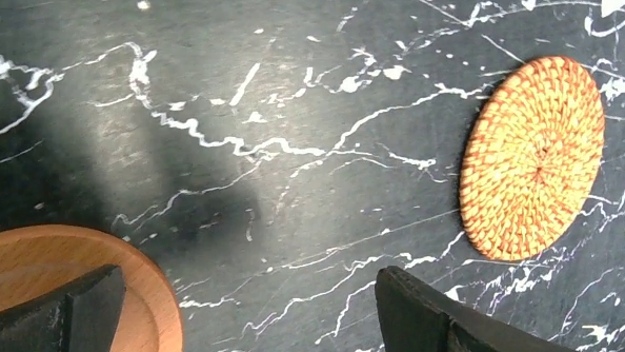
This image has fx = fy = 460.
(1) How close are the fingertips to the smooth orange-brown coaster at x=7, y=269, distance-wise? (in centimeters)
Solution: 7.1
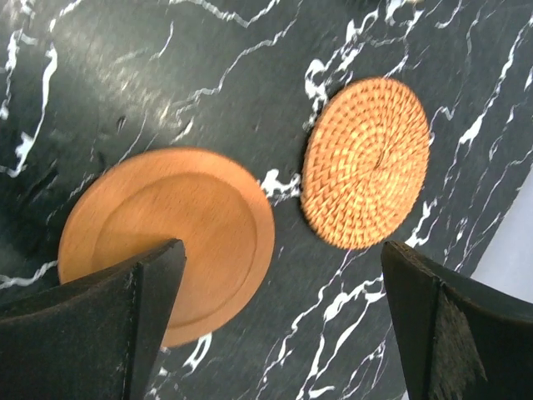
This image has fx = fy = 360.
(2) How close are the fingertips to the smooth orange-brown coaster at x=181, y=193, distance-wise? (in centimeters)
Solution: 4.4
